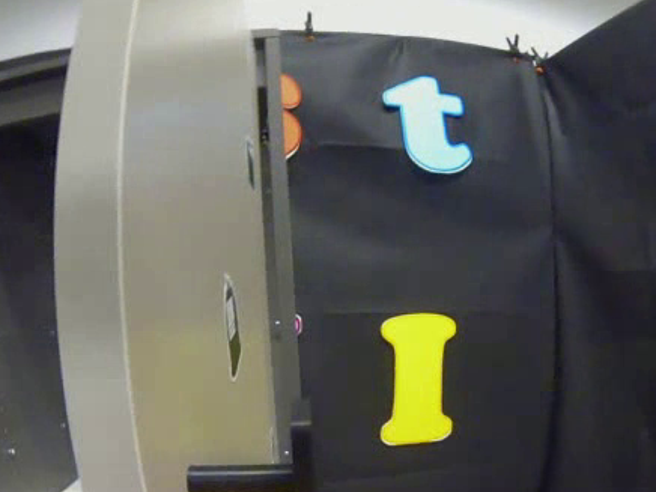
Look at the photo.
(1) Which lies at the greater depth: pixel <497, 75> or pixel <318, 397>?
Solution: Pixel <497, 75>
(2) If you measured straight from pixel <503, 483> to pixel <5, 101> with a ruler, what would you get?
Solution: 122.8 cm
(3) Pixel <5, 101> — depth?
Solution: 47.5 cm
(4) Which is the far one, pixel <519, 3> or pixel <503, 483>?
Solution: Pixel <519, 3>
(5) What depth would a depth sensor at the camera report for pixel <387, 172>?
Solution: 102.1 cm
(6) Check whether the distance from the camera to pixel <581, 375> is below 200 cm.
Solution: Yes
